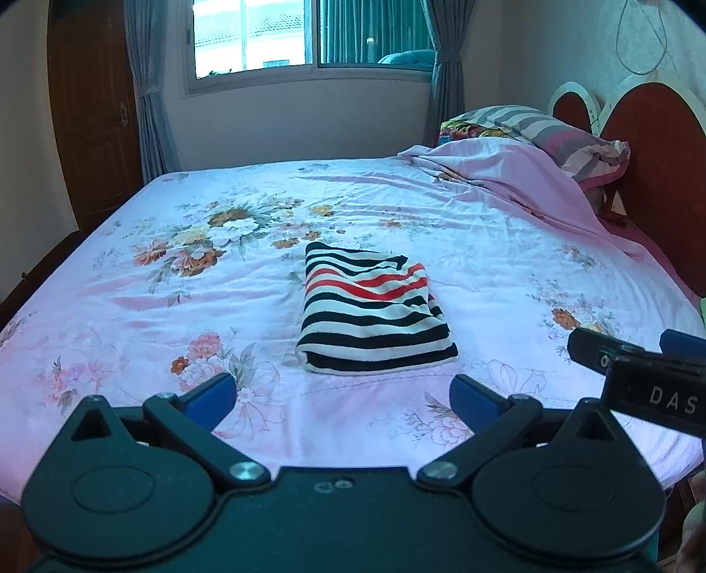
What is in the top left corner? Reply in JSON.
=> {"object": "wooden door"}
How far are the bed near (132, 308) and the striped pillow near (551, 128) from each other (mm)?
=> 1352mm.
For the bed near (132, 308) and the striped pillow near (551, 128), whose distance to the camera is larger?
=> The striped pillow.
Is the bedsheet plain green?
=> No, the bedsheet is pale pink and white with a floral print.
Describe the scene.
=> A gripper with two open jaws faces a large bed in a bedroom. A folded striped cloth item lies on the bed's flowered sheet, and a pillow rests near the headboard on the right. A curtained window and a wooden door are in the background.
